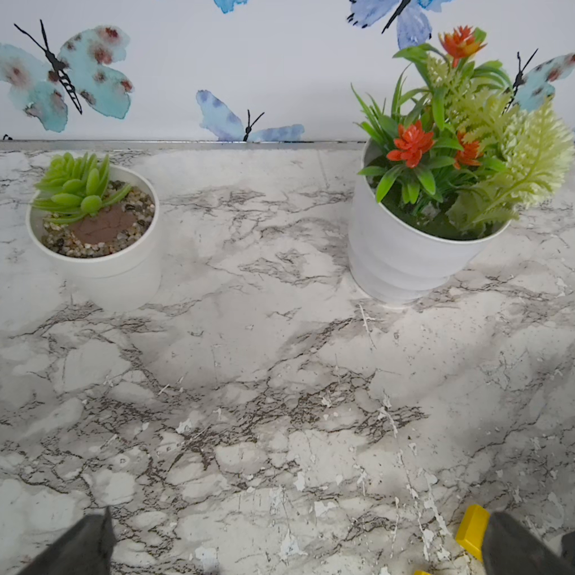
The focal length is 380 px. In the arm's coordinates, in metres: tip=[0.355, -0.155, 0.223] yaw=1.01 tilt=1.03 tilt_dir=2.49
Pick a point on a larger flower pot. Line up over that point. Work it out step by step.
Larger flower pot: pixel (116, 279)
Going straight down, the gripper lands at: (244, 550)
Error right in the picture ≈ -0.113 m
Error up in the picture ≈ 0.171 m
Picture right, in the arm's axes = (cos(yaw), sin(yaw)) = (cos(1.01), sin(1.01)) = (0.532, 0.847)
Picture up, in the arm's axes = (-sin(yaw), cos(yaw)) = (-0.847, 0.532)
Move = error right × picture right + error up × picture up = -0.113 × (0.532, 0.847) + 0.171 × (-0.847, 0.532) = (-0.205, -0.005) m
Goal = tip + move = (0.355, -0.155) + (-0.205, -0.005) = (0.150, -0.160) m
Length of the move = √((-0.205)² + (-0.005)²) = 0.205 m
Lined up to begin with (within 0.02 m)? 0.205 ≥ 0.02, so no
